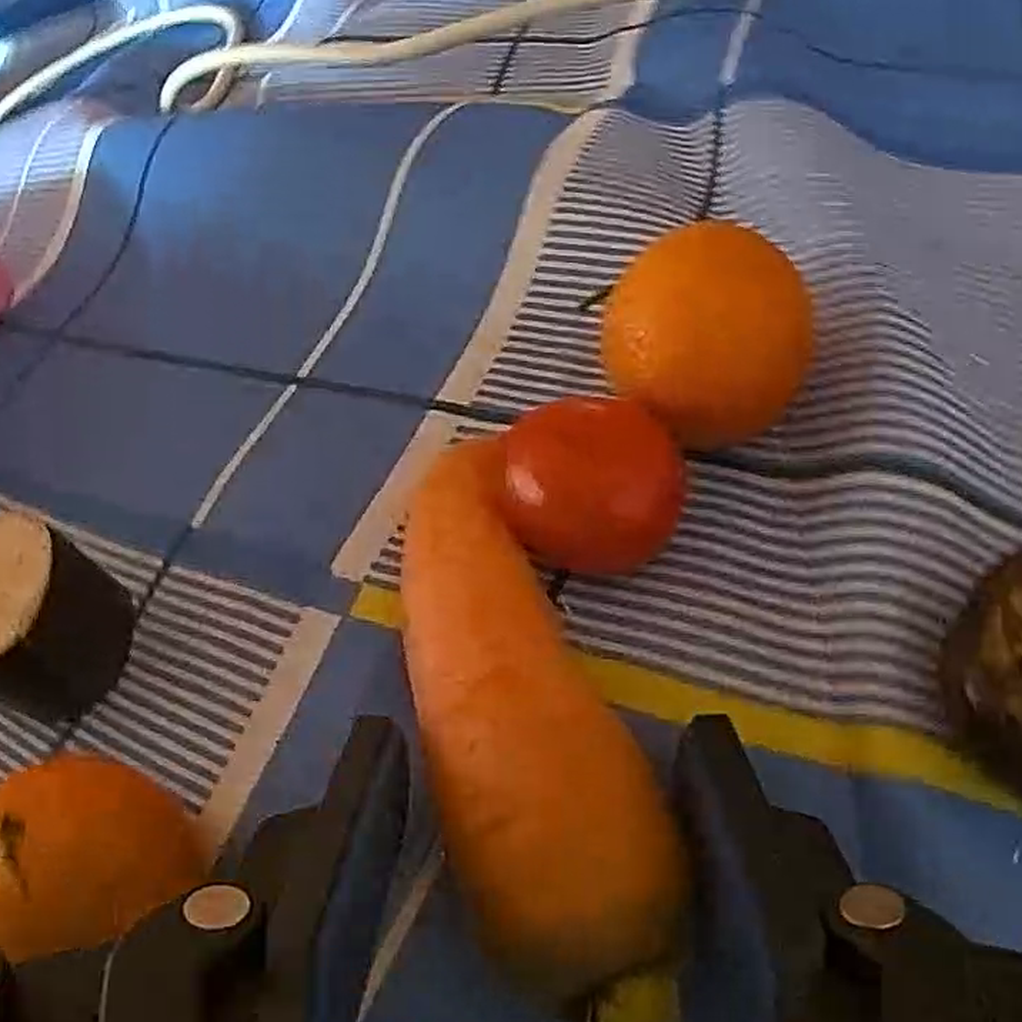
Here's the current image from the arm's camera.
Down or up: in the picture, where is the carrot compared with the red tomato @ (591, 471)? down
Taking the red tomato @ (591, 471) as the reference, is the carrot farther or closer from the camera's point of view? closer
Would a 4 centimeters gap between the fingers be too small for the red tomato @ (591, 471)? True or false? false
